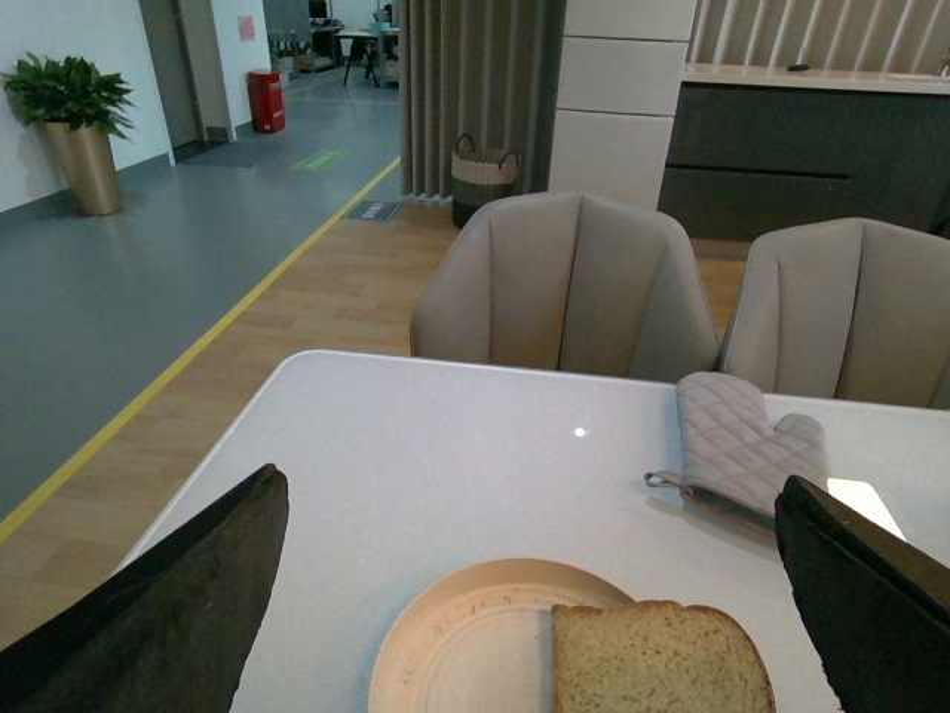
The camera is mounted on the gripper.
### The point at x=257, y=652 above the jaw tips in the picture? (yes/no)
No.

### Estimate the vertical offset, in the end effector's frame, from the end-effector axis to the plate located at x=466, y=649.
0.343 m down.

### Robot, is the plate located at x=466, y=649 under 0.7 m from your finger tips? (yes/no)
Yes.

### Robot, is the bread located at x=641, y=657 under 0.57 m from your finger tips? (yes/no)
Yes.

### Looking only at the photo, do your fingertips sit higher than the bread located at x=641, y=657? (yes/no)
Yes.

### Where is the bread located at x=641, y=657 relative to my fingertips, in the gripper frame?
0.107 m to the right, 0.308 m down and 0.173 m forward.

